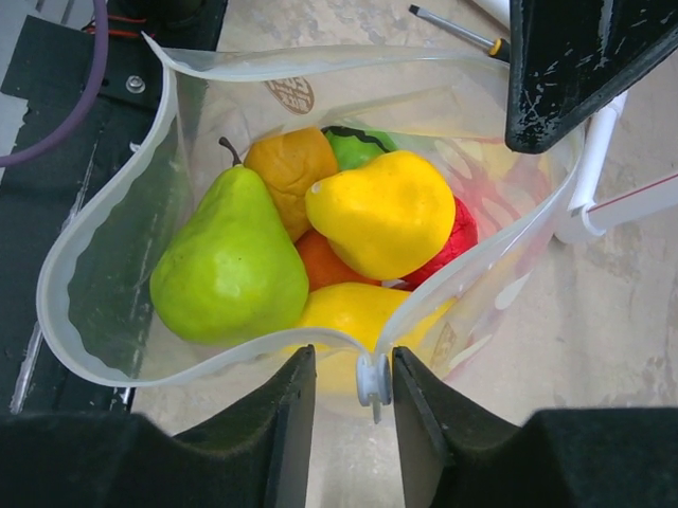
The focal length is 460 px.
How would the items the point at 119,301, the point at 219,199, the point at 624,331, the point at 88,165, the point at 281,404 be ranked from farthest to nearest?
1. the point at 624,331
2. the point at 88,165
3. the point at 119,301
4. the point at 219,199
5. the point at 281,404

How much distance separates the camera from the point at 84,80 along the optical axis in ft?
1.133

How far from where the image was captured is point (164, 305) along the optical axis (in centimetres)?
21.0

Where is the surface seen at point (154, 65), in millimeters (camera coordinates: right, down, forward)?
(-146, -149, 370)

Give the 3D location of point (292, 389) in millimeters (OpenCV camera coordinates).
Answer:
(-9, 28, 95)

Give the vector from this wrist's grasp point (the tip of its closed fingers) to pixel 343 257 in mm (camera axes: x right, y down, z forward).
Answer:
(-2, -26, 105)

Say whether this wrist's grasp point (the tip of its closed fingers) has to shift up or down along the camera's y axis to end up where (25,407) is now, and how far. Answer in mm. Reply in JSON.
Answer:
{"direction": "down", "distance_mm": 69}

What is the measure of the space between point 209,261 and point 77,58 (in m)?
0.254

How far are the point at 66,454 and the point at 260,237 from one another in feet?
0.594

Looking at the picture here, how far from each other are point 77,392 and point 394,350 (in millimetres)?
264

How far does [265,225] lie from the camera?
0.217m

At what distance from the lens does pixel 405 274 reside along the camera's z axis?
0.257 m

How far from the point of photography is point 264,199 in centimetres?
22.6

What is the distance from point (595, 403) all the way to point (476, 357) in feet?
0.475

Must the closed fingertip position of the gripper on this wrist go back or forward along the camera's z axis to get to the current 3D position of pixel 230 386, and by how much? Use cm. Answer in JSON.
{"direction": "forward", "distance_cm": 19.6}

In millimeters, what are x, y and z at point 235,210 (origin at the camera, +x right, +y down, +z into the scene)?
(-48, -20, 215)

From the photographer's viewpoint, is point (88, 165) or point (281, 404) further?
point (88, 165)

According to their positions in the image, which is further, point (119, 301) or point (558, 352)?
point (558, 352)

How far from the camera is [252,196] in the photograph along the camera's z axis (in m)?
0.222

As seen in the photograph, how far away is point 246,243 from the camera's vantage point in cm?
20.7

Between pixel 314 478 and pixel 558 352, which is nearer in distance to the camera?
pixel 314 478

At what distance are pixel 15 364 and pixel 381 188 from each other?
26.0cm

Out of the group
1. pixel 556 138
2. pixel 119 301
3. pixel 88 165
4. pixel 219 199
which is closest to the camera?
pixel 556 138

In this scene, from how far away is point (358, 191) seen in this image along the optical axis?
0.224 metres

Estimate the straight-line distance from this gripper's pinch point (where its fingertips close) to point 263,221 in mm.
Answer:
92

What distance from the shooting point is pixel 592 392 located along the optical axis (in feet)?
1.452

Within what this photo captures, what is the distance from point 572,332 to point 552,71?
1.293 ft
